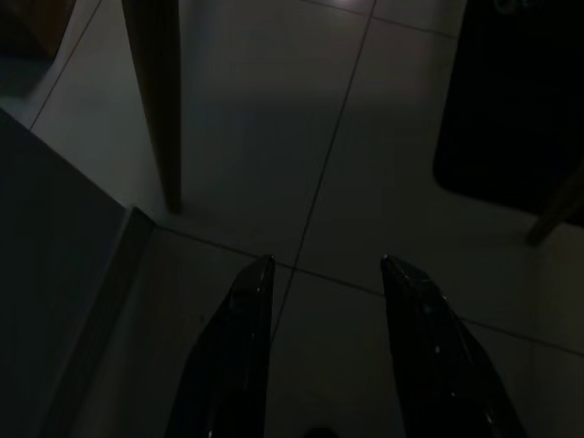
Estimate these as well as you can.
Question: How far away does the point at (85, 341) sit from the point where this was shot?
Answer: 636 mm

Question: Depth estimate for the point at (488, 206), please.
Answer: 788 mm

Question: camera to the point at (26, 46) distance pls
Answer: 848 mm

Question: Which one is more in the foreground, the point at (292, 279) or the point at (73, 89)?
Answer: the point at (292, 279)

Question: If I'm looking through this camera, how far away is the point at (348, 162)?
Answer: 817 mm

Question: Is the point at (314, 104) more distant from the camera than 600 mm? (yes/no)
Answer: yes

